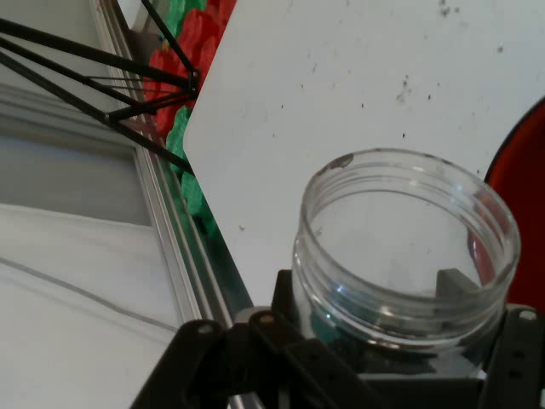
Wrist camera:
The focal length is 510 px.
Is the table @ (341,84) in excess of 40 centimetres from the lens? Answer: Yes.
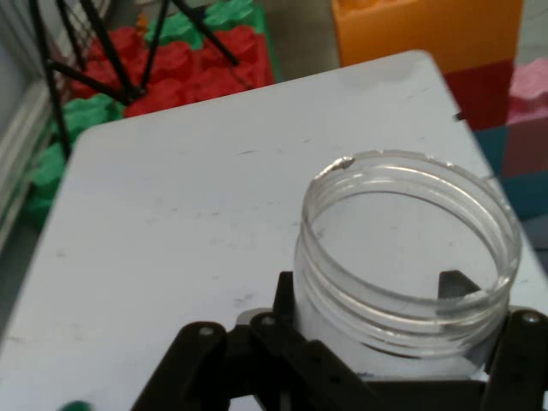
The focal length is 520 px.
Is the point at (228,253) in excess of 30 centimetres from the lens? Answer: Yes.
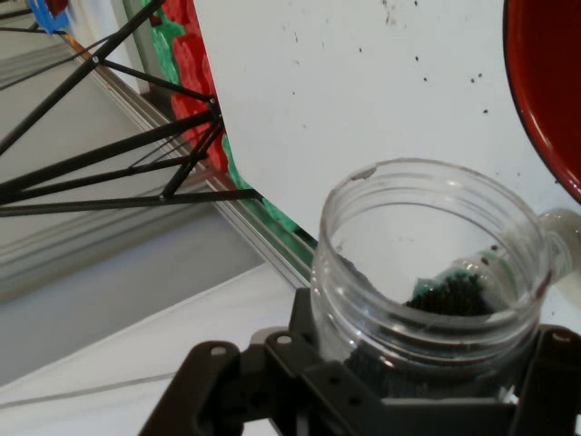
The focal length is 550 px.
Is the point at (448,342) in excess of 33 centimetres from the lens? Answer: No.
